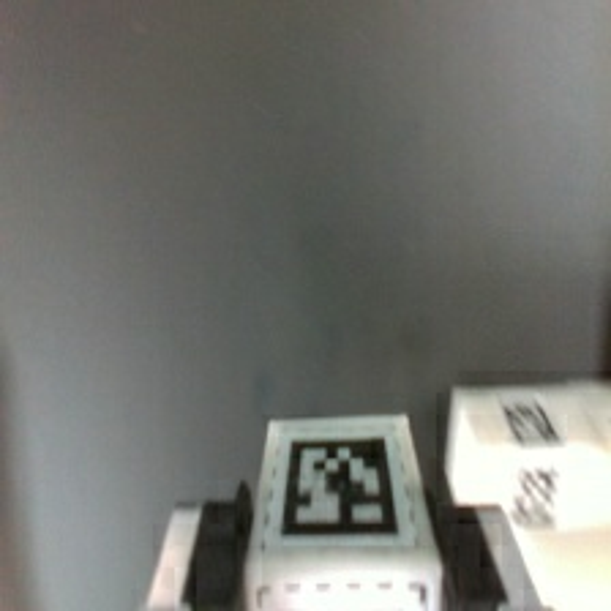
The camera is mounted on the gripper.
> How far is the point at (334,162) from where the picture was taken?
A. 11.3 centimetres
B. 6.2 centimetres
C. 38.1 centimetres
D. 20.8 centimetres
D
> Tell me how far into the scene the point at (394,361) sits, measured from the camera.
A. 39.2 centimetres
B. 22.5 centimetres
B
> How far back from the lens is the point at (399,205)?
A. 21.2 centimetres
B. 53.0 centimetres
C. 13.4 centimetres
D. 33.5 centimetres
A
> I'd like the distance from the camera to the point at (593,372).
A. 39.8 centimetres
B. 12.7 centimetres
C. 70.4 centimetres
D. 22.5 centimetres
D
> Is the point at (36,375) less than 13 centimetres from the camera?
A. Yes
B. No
B
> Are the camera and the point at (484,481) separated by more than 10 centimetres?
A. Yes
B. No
A
